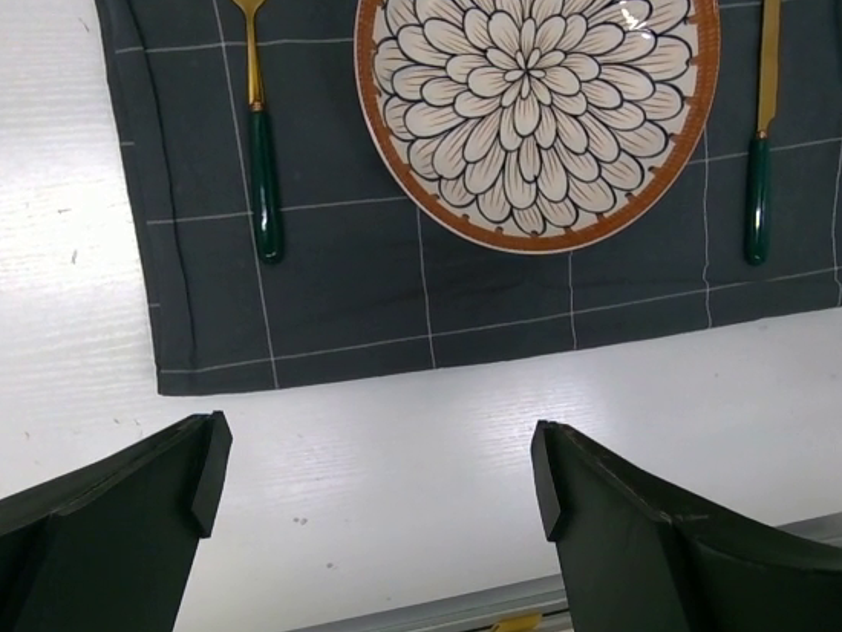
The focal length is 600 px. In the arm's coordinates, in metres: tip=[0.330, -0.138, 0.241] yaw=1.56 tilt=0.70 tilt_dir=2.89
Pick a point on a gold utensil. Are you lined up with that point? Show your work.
Gold utensil: at (264, 187)
Spot straight below the gripper: (321, 317)
Gap right in the picture ≈ -0.031 m
Gap up in the picture ≈ 0.076 m
Picture right, in the arm's axes = (cos(yaw), sin(yaw)) = (cos(1.56), sin(1.56)) = (0.011, 1.000)
Picture up, in the arm's axes = (-sin(yaw), cos(yaw)) = (-1.000, 0.011)
Move = gap right · picture right + gap up · picture up = -0.031 · (0.011, 1.000) + 0.076 · (-1.000, 0.011) = (-0.076, -0.030) m
Goal = tip + move = (0.330, -0.138) + (-0.076, -0.030) = (0.254, -0.168) m
Distance to move = √((-0.076)² + (-0.030)²) = 0.082 m
Lined up (within 0.02 m)? 0.082 ≥ 0.02, so no
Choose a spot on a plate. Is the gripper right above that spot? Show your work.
Plate: at (535, 118)
Spot straight below the gripper: (321, 317)
Gap right in the picture ≈ 0.127 m
Gap up in the picture ≈ 0.117 m
Picture right, in the arm's axes = (cos(yaw), sin(yaw)) = (cos(1.56), sin(1.56)) = (0.011, 1.000)
Picture up, in the arm's axes = (-sin(yaw), cos(yaw)) = (-1.000, 0.011)
Move = gap right · picture right + gap up · picture up = 0.127 · (0.011, 1.000) + 0.117 · (-1.000, 0.011) = (-0.116, 0.128) m
Goal = tip + move = (0.330, -0.138) + (-0.116, 0.128) = (0.214, -0.010) m
Distance to move = √((-0.116)² + 0.128²) = 0.173 m
Lined up (within 0.02 m)? 0.173 ≥ 0.02, so no
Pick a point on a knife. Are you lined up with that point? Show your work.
Knife: at (760, 156)
Spot straight below the gripper: (321, 317)
Gap right in the picture ≈ 0.284 m
Gap up in the picture ≈ 0.101 m
Picture right, in the arm's axes = (cos(yaw), sin(yaw)) = (cos(1.56), sin(1.56)) = (0.011, 1.000)
Picture up, in the arm's axes = (-sin(yaw), cos(yaw)) = (-1.000, 0.011)
Move = gap right · picture right + gap up · picture up = 0.284 · (0.011, 1.000) + 0.101 · (-1.000, 0.011) = (-0.098, 0.285) m
Goal = tip + move = (0.330, -0.138) + (-0.098, 0.285) = (0.232, 0.147) m
Distance to move = √((-0.098)² + 0.285²) = 0.301 m
Lined up (within 0.02 m)? 0.301 ≥ 0.02, so no
